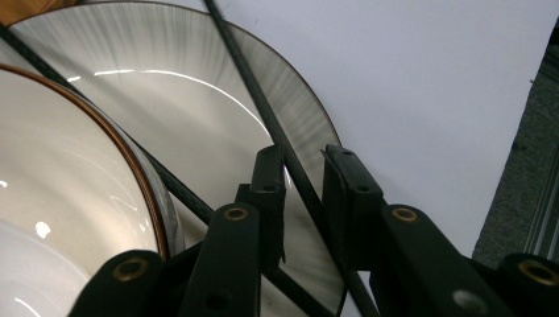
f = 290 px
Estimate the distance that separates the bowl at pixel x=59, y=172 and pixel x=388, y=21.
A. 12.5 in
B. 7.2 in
B
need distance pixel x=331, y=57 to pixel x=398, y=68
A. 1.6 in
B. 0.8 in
A
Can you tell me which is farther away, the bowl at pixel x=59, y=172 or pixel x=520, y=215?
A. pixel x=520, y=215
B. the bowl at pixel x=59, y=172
A
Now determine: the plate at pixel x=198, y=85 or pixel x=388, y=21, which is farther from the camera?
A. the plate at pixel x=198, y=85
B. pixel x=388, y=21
B
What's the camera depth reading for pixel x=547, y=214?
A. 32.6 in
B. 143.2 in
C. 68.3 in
A
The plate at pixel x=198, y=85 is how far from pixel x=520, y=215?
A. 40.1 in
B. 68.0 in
A
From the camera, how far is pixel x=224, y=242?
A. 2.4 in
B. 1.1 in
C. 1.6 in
A
